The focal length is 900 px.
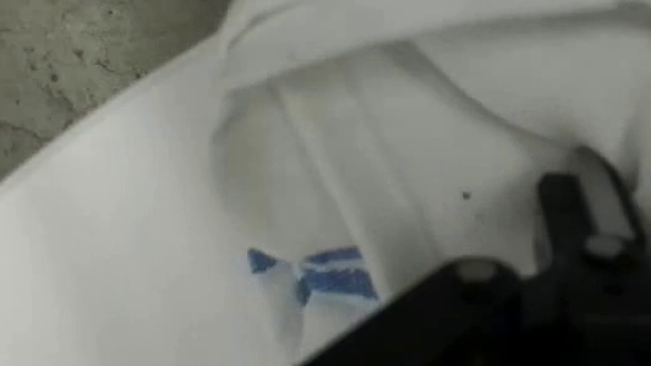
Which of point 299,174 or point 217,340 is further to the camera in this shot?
point 217,340

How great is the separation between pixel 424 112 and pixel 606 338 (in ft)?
0.258

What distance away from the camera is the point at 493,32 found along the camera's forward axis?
0.534 feet

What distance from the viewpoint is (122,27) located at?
105.4cm

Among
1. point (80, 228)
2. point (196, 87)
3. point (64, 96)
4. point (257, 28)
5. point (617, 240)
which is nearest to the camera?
point (617, 240)

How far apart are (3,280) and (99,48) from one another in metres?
0.846

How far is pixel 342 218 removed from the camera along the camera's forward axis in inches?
7.19

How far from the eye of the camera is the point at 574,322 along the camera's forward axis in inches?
4.36

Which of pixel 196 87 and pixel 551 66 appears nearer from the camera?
pixel 551 66

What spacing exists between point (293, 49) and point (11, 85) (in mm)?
1010

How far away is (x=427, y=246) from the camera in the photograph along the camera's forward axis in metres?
0.178

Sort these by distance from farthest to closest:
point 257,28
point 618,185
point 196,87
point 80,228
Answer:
1. point 80,228
2. point 196,87
3. point 257,28
4. point 618,185

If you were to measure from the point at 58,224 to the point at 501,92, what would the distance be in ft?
0.449

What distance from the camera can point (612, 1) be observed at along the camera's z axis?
0.155m

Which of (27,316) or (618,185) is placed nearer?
(618,185)

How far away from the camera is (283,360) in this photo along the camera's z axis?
0.254 meters

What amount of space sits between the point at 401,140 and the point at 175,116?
0.081 meters

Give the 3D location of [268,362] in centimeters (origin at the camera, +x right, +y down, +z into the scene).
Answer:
(-1.5, 4.9, 25.5)

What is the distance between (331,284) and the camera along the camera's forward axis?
0.192 meters

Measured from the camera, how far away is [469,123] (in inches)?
6.67

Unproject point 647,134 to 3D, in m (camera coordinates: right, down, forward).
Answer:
(0.057, -0.009, 0.154)

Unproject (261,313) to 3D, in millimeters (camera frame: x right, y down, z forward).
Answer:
(-16, 35, 250)
